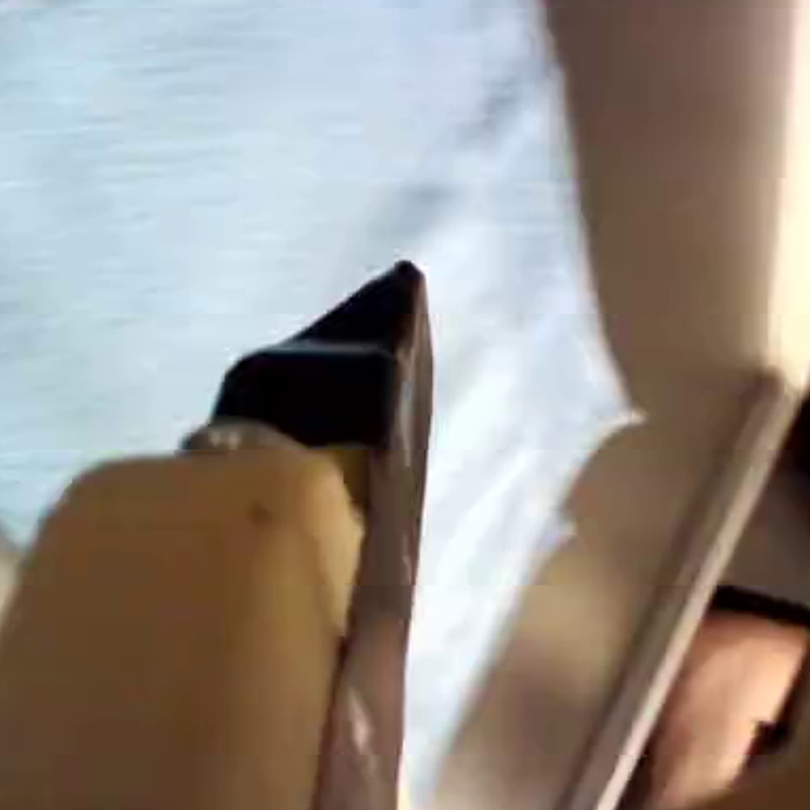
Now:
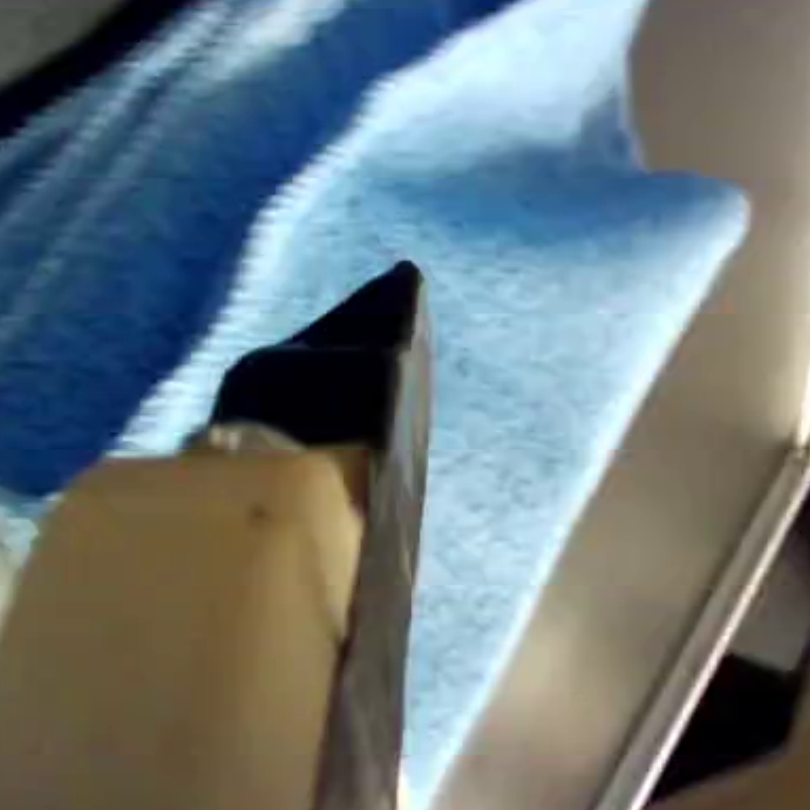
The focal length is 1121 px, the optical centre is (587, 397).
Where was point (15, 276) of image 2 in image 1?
out of view
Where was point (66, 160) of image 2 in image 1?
out of view
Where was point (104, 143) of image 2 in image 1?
out of view
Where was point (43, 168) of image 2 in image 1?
out of view
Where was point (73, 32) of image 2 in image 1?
out of view
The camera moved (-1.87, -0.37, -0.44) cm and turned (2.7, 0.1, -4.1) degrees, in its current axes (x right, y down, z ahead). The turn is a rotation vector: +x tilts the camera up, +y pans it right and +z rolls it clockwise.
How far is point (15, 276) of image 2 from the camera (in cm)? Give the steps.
In image 1: out of view, so can't triangulate
Depth ≈ 12.0 cm
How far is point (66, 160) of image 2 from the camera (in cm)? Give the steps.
In image 1: out of view, so can't triangulate
Depth ≈ 12.5 cm
